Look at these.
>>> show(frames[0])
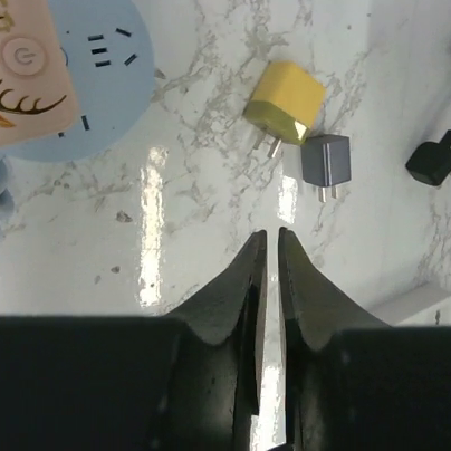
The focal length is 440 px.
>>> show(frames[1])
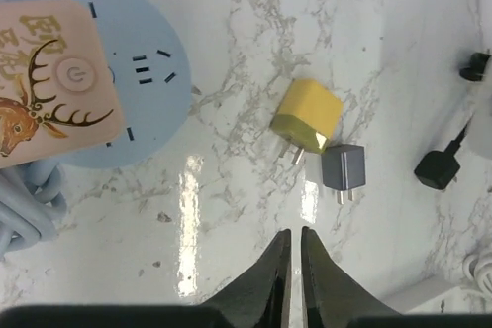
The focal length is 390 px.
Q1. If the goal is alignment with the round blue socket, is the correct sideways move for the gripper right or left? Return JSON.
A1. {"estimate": "left"}

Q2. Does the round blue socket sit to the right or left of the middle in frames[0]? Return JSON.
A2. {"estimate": "left"}

